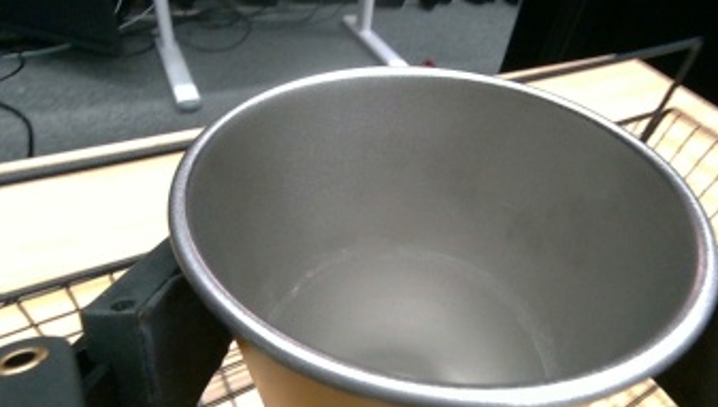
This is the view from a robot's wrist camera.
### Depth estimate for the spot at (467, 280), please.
120 millimeters.

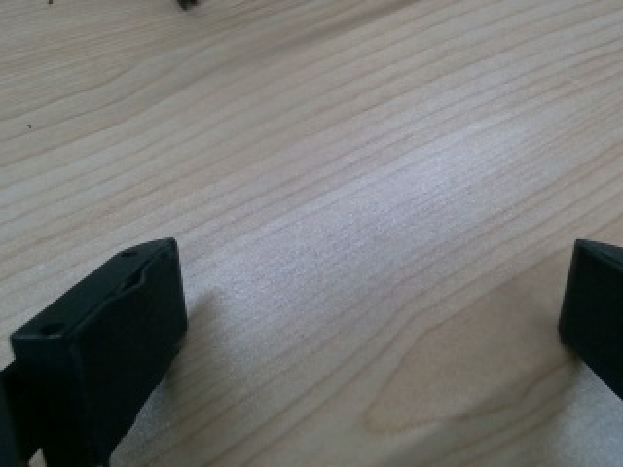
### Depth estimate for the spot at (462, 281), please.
103 millimeters.

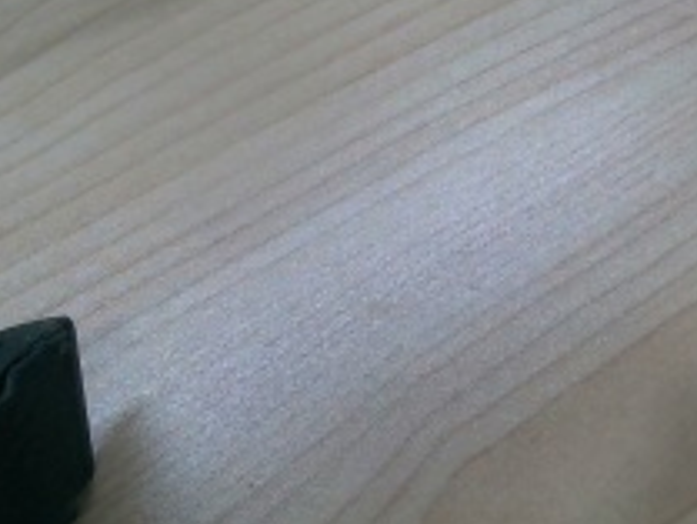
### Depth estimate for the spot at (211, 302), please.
109 millimeters.

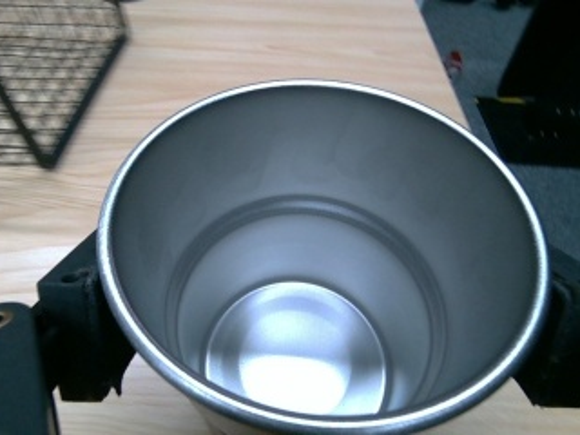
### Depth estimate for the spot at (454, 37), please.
1610 millimeters.

